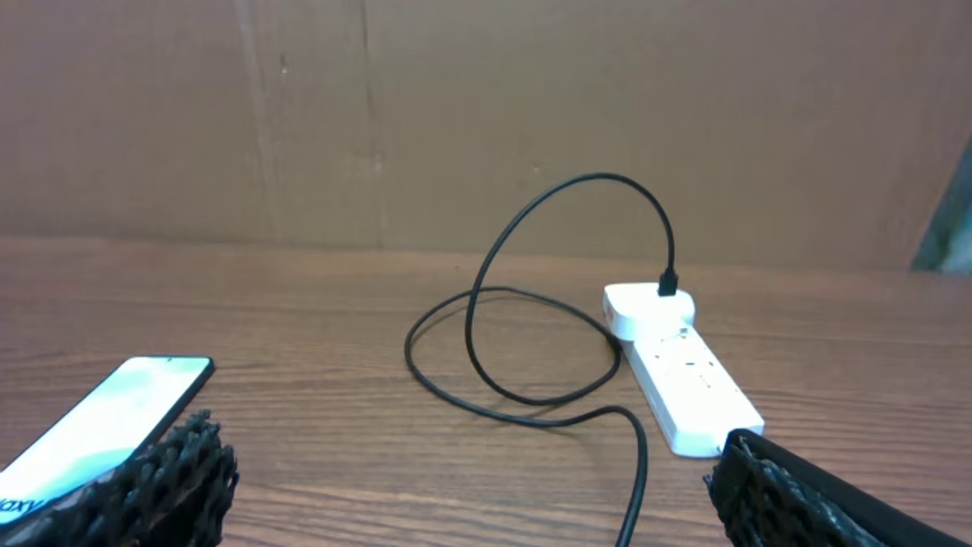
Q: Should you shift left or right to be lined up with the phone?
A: left
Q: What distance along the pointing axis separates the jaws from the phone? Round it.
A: 21 cm
